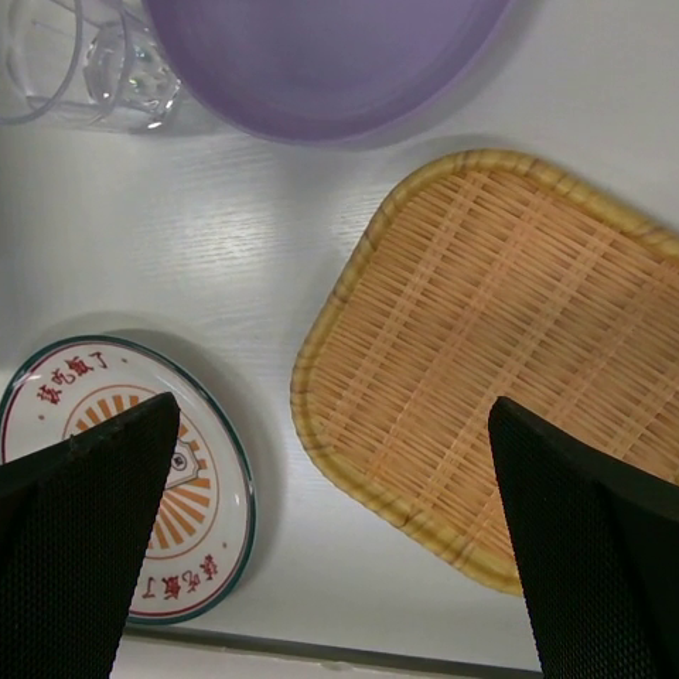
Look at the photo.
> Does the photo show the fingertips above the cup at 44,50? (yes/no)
No.
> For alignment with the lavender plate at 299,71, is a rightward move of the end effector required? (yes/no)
No.
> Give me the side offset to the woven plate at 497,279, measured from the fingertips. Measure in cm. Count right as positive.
+7.7
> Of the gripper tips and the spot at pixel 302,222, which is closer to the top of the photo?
The spot at pixel 302,222.
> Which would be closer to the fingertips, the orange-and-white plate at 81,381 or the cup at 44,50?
orange-and-white plate
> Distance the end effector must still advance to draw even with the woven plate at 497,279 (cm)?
11.9
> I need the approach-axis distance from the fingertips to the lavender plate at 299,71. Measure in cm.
21.2
